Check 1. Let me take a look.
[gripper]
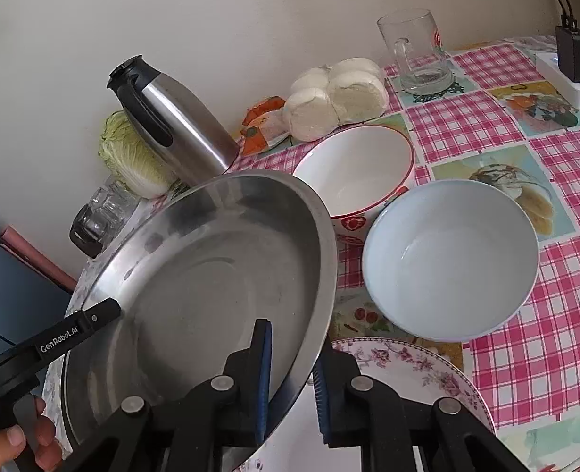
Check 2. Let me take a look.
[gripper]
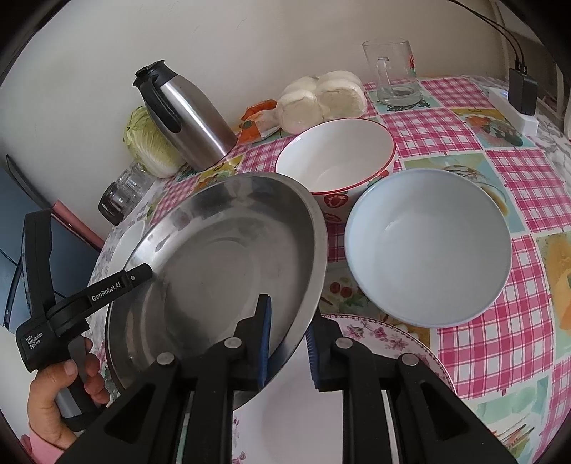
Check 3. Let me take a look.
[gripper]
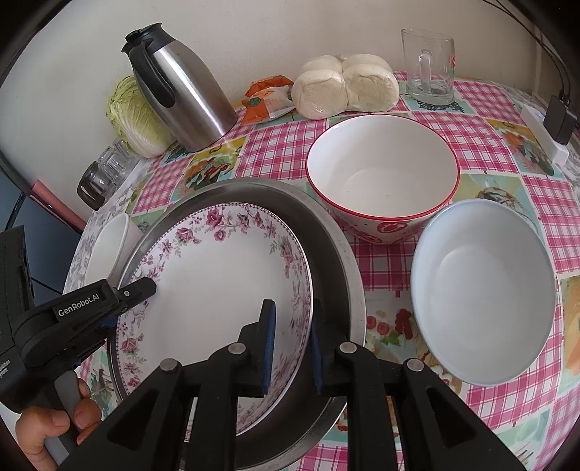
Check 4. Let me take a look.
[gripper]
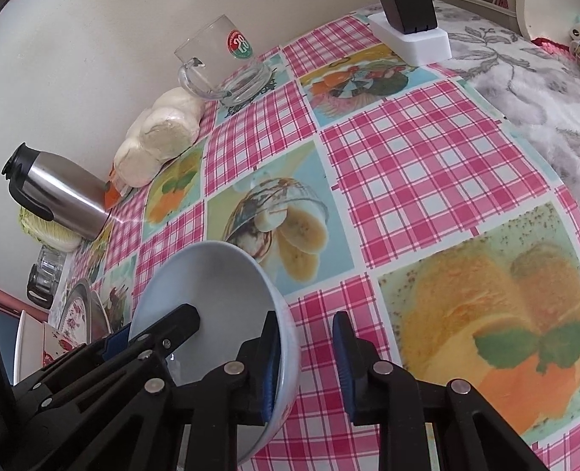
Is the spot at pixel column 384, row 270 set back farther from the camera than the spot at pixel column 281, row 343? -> Yes
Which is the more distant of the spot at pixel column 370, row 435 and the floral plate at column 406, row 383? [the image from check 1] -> Probably the floral plate at column 406, row 383.
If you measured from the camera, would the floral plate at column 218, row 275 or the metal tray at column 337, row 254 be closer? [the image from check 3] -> The metal tray, I think.
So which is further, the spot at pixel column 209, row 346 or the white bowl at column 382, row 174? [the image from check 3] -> It would be the white bowl at column 382, row 174.
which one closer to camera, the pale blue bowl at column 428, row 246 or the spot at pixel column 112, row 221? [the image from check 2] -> The nearer one is the pale blue bowl at column 428, row 246.
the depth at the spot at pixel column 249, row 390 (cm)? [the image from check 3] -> I'd estimate 6.4 centimetres.
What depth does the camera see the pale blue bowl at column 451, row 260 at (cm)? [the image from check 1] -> I'd say 17.7 centimetres.
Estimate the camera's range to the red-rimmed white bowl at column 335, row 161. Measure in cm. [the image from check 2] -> Its depth is about 23.7 centimetres.
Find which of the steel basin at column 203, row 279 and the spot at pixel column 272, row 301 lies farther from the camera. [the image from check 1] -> The steel basin at column 203, row 279, by depth.
